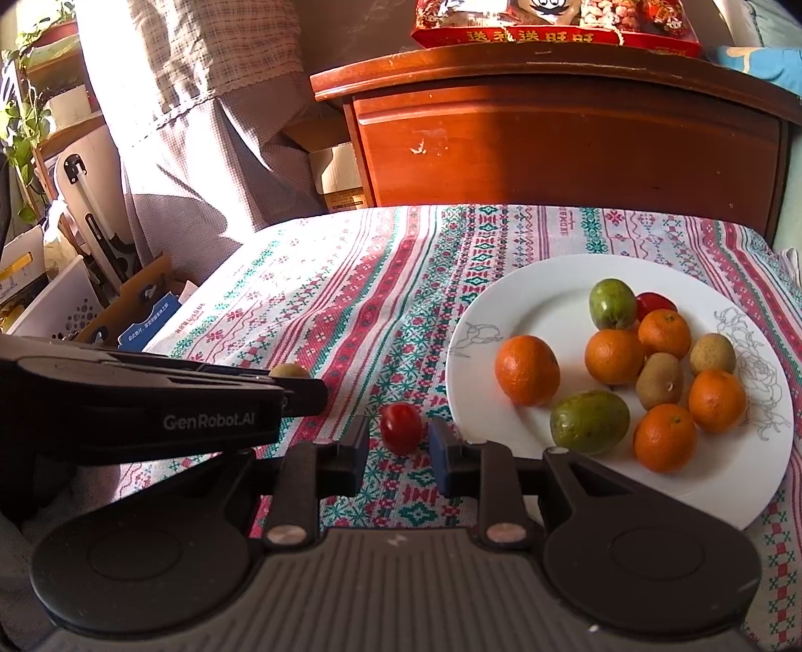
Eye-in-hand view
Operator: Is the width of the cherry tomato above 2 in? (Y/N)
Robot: N
